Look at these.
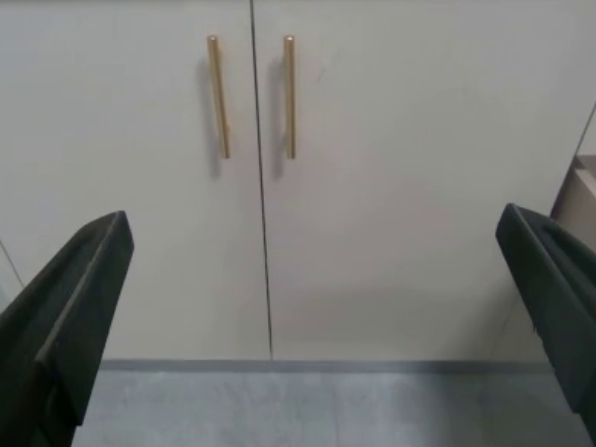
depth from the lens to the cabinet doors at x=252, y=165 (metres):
0.641
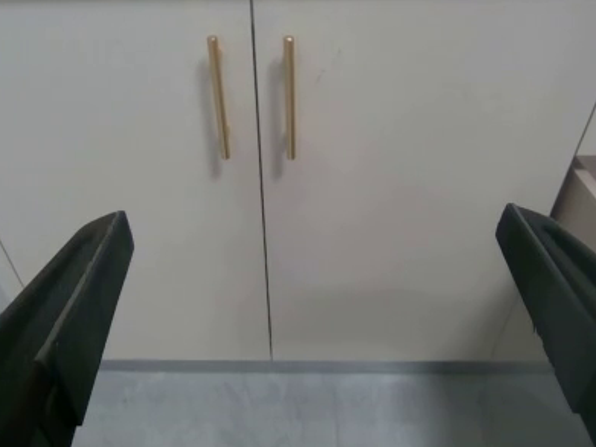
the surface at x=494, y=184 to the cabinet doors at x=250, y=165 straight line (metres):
0.321
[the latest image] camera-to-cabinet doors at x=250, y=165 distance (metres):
0.640
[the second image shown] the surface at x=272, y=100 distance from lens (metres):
0.586
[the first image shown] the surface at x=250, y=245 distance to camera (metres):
0.727
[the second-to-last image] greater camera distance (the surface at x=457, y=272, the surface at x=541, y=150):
surface at x=457, y=272
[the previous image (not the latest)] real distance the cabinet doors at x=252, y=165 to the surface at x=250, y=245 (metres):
0.137
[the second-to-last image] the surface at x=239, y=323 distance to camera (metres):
0.838
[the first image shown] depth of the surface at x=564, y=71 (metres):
0.572
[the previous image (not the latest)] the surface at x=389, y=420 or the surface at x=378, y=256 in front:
surface at x=378, y=256
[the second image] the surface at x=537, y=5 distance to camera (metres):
0.528
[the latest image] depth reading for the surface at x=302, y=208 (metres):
0.686
